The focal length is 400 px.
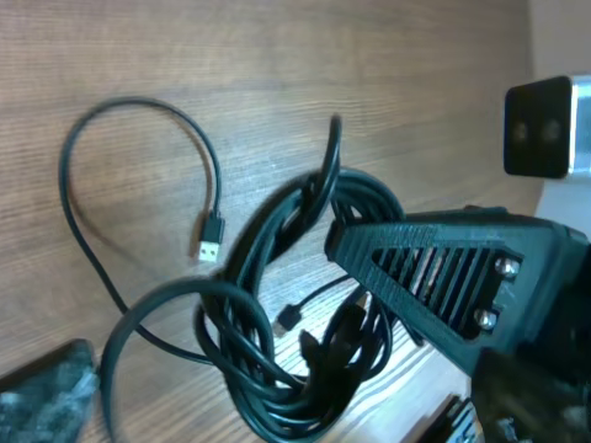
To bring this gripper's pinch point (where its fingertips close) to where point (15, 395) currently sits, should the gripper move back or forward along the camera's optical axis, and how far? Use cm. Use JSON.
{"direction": "back", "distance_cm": 2.9}

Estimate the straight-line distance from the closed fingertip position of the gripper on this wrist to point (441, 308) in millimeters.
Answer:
78

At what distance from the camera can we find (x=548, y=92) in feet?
0.540

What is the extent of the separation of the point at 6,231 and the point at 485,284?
0.219m

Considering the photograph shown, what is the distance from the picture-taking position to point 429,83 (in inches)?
17.58

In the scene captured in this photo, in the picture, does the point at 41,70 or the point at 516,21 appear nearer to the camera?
the point at 41,70

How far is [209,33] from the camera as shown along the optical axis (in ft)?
0.874

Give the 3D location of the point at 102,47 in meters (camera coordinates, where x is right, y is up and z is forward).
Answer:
(-0.109, 0.098, 0.222)

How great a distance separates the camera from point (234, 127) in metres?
0.280

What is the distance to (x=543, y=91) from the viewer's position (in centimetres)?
16.6

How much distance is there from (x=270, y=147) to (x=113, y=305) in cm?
15.4

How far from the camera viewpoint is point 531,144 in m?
0.175

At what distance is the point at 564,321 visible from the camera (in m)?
0.144

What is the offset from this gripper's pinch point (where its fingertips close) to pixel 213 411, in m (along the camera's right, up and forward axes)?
(-0.054, -0.097, 0.177)

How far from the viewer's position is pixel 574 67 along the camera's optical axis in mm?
628

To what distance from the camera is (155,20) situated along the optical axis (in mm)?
241

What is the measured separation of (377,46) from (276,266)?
0.237 metres

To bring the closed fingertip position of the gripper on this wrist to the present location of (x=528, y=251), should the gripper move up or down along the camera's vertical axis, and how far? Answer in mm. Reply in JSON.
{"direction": "up", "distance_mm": 23}

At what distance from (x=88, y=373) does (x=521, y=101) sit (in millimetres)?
193

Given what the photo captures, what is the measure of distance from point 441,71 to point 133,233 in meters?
0.394

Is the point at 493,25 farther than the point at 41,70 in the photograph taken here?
Yes

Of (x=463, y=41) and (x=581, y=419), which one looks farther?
(x=463, y=41)

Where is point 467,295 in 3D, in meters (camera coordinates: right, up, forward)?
(0.063, -0.028, 0.148)

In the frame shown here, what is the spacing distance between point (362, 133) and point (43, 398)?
1.109 feet

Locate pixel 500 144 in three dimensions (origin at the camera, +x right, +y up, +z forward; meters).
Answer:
(0.295, 0.111, 0.577)

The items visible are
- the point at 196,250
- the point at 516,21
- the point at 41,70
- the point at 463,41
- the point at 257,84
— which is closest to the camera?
the point at 41,70

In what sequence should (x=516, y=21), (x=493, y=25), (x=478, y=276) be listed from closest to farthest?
(x=478, y=276)
(x=493, y=25)
(x=516, y=21)
